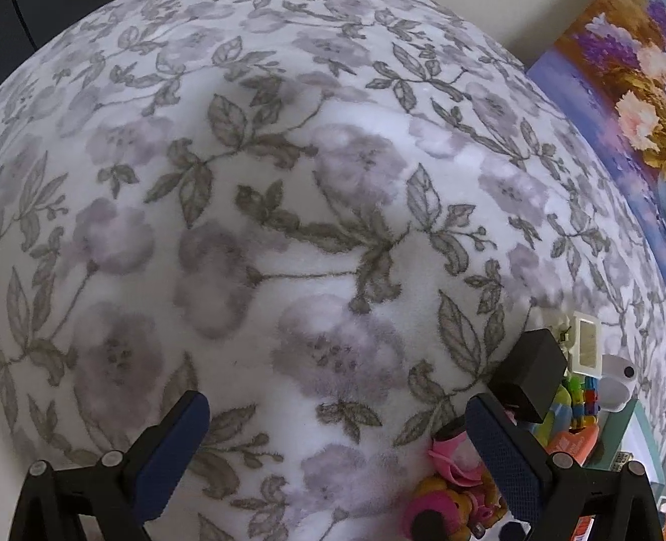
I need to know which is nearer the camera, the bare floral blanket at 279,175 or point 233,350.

That would be point 233,350.

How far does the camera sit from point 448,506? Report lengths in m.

Close to 0.118 m.

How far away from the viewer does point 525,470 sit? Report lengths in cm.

Around 5.7 cm.

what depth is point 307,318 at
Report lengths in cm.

Maybe 16.2 cm.

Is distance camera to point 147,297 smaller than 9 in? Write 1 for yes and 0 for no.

1

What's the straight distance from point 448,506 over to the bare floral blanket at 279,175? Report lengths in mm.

Roughly 213 mm.

